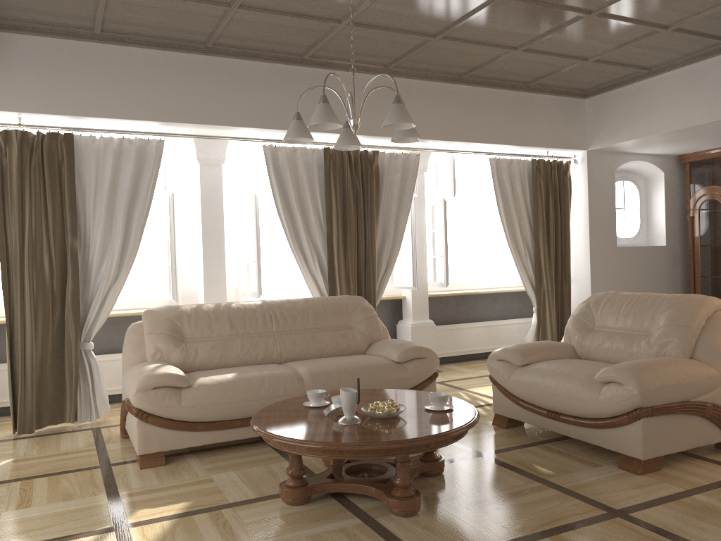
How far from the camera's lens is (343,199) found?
563 cm

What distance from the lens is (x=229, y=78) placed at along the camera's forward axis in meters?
5.07

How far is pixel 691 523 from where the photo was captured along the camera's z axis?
2.67 metres

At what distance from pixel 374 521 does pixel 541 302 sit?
4331 mm

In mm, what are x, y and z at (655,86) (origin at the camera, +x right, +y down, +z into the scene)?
(2827, -1766, 5990)

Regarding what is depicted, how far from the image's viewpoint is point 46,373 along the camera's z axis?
15.1 ft

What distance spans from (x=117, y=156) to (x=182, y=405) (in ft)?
7.24

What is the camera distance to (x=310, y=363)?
431 cm

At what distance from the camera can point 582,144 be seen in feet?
22.2

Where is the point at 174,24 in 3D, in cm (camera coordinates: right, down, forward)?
(-133, -175, 445)

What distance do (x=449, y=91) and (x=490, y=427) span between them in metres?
3.27

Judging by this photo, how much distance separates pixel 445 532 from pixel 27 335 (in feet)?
11.1

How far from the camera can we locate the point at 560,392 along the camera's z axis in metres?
3.71

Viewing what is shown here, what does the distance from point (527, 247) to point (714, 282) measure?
2.27 metres

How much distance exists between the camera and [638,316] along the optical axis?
13.0ft

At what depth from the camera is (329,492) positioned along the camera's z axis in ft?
10.0

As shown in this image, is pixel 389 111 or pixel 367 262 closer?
pixel 389 111

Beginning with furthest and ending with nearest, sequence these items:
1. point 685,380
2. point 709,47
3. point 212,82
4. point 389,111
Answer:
point 709,47 → point 212,82 → point 685,380 → point 389,111

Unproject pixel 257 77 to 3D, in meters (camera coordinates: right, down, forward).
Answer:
(-0.85, -1.60, 5.17)

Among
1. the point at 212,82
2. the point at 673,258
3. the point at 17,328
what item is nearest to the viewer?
the point at 17,328

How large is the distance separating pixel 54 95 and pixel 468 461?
3797mm

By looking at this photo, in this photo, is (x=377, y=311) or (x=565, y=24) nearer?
(x=565, y=24)
